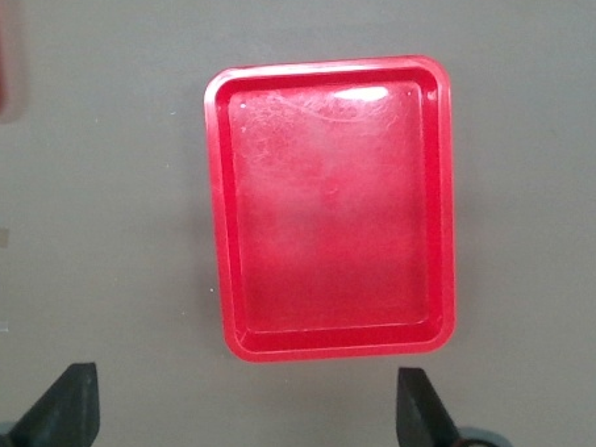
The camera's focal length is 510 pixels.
Is point x=413, y=418 nearer to the camera than point x=34, y=162, or the other way round? Reply in plain English.
Answer: Point x=413, y=418, by the look of it.
How far into the scene is point x=319, y=271, counting from the camera? Round it. Reply in plain English.
Answer: Approximately 24 inches.
Can you tell how far point x=158, y=3 is from the camera? Round it. Reply in plain English.
Answer: Approximately 21 inches.
Camera-to-point x=434, y=76 range? Round it. Reply in plain English.
Answer: 21 inches or so.
